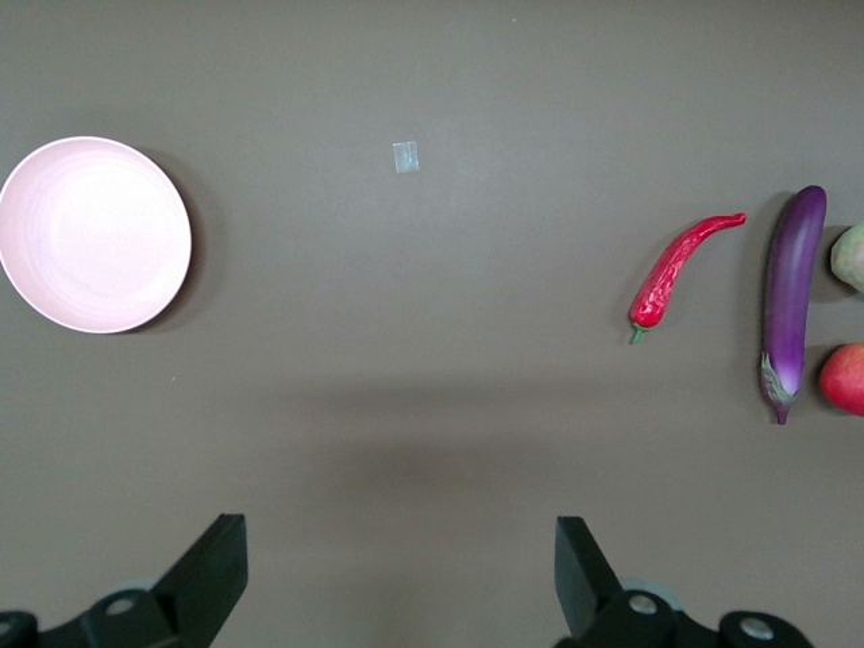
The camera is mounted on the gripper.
Does nudging the eggplant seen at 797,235 toward the left edge of the picture mean closing in on the red chili pepper seen at 650,304 sideways? -> yes
In the camera image, which way does the gripper travel when it goes straight from the eggplant over to the red chili pepper seen at 650,304: right or left? -> left
